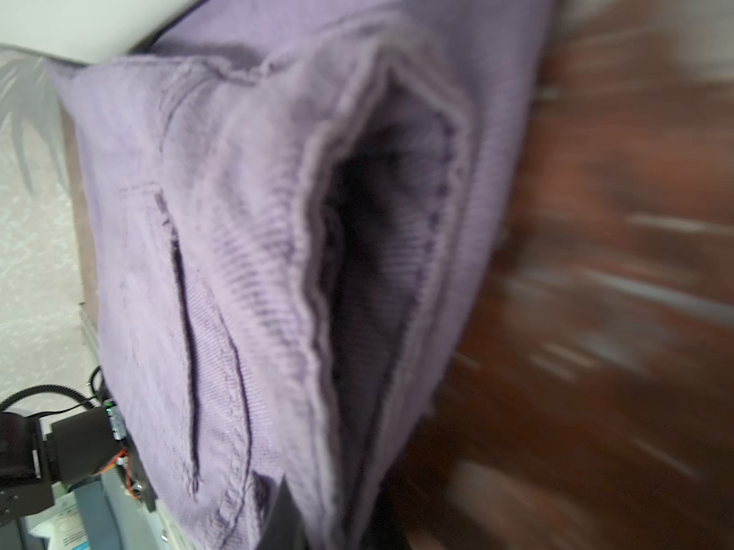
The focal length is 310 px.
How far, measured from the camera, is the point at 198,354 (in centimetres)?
12.9

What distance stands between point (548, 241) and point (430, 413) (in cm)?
5.0

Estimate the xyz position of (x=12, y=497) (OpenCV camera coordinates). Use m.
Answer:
(-0.300, 0.177, 0.224)

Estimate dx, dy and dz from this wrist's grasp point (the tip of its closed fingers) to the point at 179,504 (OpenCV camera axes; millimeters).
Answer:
(-102, 81, 83)

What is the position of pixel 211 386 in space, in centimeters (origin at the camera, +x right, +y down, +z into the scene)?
(-6.9, 4.6, 12.8)

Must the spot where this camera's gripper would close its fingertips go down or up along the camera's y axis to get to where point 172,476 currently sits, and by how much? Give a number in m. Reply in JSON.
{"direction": "down", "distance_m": 0.069}

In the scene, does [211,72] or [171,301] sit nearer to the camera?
[211,72]

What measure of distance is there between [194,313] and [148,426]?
0.14 metres

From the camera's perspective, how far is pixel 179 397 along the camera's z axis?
14.6cm

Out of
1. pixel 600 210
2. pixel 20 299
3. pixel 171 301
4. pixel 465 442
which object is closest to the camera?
pixel 600 210

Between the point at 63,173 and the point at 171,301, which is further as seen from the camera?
the point at 63,173

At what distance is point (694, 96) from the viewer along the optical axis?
2.08 inches

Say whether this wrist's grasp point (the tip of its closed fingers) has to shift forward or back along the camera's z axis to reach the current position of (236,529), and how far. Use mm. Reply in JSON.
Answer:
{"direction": "forward", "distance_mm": 44}

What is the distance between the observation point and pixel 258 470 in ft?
0.40

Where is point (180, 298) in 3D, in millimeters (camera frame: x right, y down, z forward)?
(-83, 10, 128)

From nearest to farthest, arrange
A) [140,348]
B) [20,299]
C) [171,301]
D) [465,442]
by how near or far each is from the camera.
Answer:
[465,442] → [171,301] → [140,348] → [20,299]

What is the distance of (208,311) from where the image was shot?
4.68 inches

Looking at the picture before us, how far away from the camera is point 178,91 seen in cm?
8.1

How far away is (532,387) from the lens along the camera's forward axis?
2.82 inches

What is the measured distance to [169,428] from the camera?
166 mm

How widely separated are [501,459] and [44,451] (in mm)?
406

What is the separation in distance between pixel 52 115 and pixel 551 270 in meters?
0.69

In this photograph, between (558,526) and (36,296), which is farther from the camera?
(36,296)

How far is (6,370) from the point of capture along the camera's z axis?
44.9cm

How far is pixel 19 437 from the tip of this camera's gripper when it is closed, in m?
0.35

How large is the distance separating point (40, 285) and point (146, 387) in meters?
0.50
